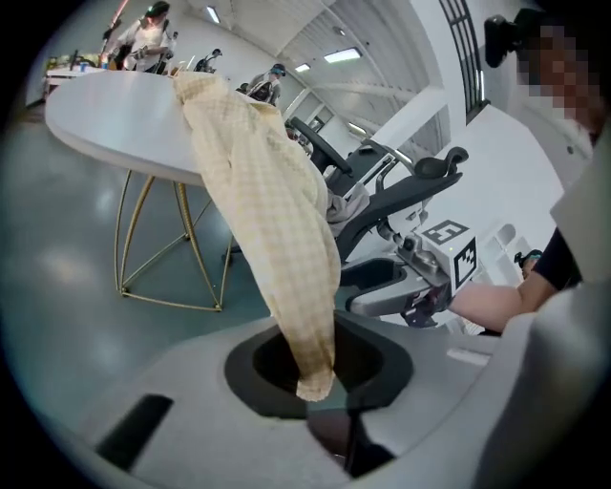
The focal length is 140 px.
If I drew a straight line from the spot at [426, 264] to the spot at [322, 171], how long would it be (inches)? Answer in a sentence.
From the spot at [426, 264] to the spot at [322, 171] it is 15.2 inches.
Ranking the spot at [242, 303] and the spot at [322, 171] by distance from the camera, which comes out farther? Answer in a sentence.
Between the spot at [242, 303] and the spot at [322, 171], the more distant from the lens is the spot at [242, 303].
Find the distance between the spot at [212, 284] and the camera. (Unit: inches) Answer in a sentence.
In camera coordinates, the spot at [212, 284] has a depth of 24.3 inches.
